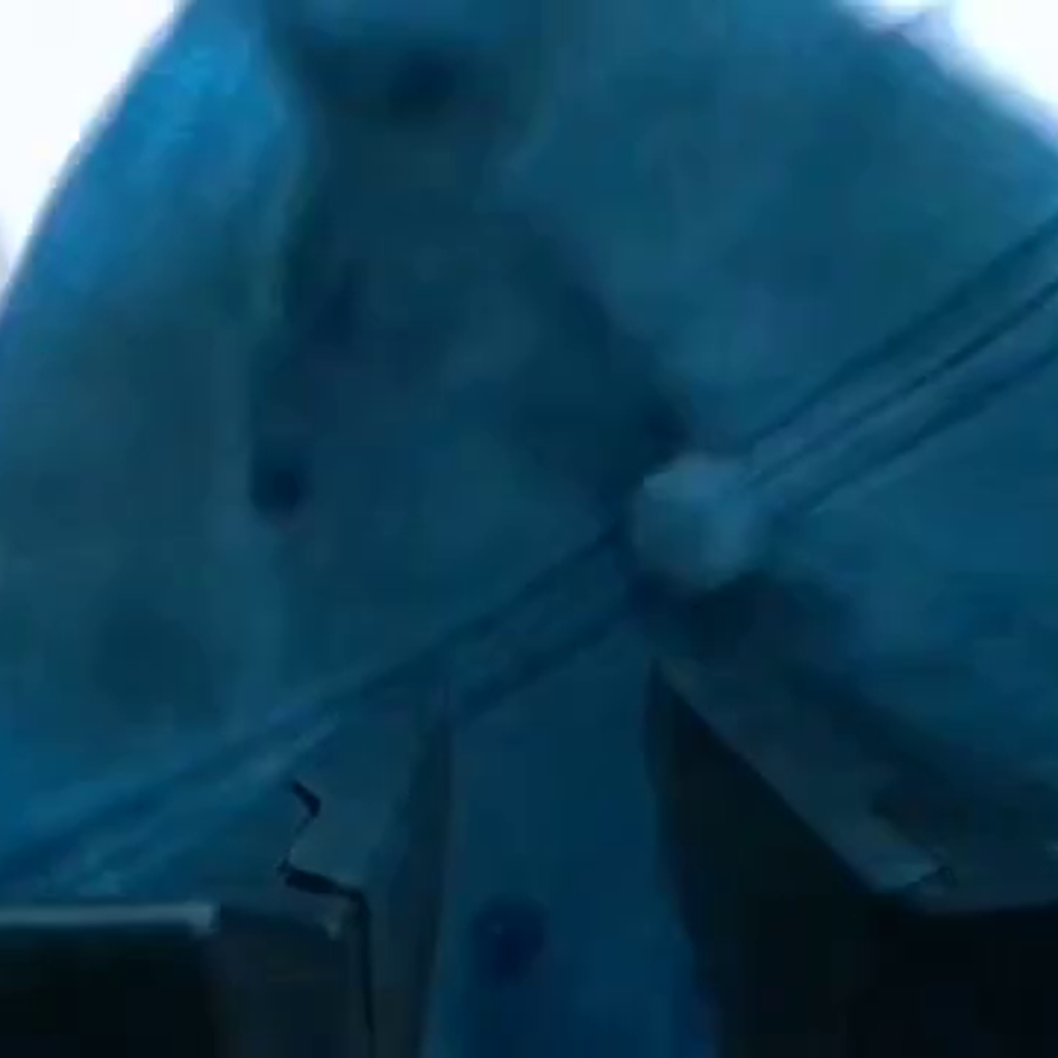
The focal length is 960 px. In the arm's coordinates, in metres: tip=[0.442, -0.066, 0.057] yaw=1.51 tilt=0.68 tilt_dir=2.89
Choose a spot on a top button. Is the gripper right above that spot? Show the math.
Top button: pixel (697, 518)
Where the gripper would land: (538, 701)
Gap right in the picture: about 0.016 m
Gap up in the picture: about 0.020 m
Picture right, in the arm's axes = (cos(yaw), sin(yaw)) = (cos(1.51), sin(1.51)) = (0.061, 0.998)
Picture up, in the arm's axes = (-sin(yaw), cos(yaw)) = (-0.998, 0.061)
Move = gap right * picture right + gap up * picture up = 0.016 * (0.061, 0.998) + 0.020 * (-0.998, 0.061) = (-0.019, 0.017) m
New position = tip + move = (0.442, -0.066) + (-0.019, 0.017) = (0.423, -0.049) m
Distance to move = sqrt((-0.019)^2 + 0.017^2) = 0.025 m
Lined up (within 0.02 m)? 0.025 >= 0.02, so no
